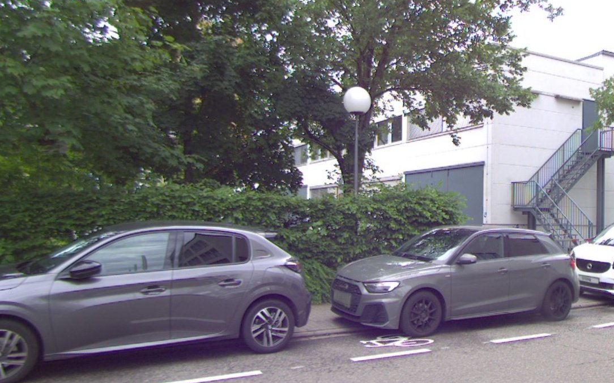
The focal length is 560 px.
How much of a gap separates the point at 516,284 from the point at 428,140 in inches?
680

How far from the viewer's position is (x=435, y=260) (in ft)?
24.5

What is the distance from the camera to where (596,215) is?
21878mm

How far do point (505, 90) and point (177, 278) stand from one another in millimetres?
8690

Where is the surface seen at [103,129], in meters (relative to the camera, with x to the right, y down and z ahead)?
(-3.26, -0.96, 9.91)

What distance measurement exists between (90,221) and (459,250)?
17.7 ft

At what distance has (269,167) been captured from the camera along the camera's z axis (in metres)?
15.1

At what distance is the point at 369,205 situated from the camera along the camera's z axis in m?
10.3

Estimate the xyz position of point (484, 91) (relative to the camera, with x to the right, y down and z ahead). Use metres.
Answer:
(3.82, -2.08, 11.67)

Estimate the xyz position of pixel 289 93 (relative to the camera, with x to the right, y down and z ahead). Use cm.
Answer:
(-33, -211, 1275)

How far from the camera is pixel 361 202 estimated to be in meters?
10.3

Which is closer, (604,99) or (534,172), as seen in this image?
(604,99)

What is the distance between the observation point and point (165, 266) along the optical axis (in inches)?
243

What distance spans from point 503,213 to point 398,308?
15.1 meters

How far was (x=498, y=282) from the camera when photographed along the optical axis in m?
7.65

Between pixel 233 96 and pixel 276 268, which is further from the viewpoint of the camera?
pixel 233 96

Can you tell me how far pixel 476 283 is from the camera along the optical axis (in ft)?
24.9

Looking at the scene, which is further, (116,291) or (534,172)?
(534,172)

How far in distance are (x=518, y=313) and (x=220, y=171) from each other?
445 inches

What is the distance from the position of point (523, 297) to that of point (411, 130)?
19522mm

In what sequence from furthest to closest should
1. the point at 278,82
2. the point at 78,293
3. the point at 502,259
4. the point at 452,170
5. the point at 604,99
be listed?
the point at 452,170 > the point at 604,99 > the point at 278,82 > the point at 502,259 > the point at 78,293

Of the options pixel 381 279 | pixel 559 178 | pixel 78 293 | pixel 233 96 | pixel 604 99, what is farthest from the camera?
pixel 559 178

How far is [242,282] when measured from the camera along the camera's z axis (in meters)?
6.39
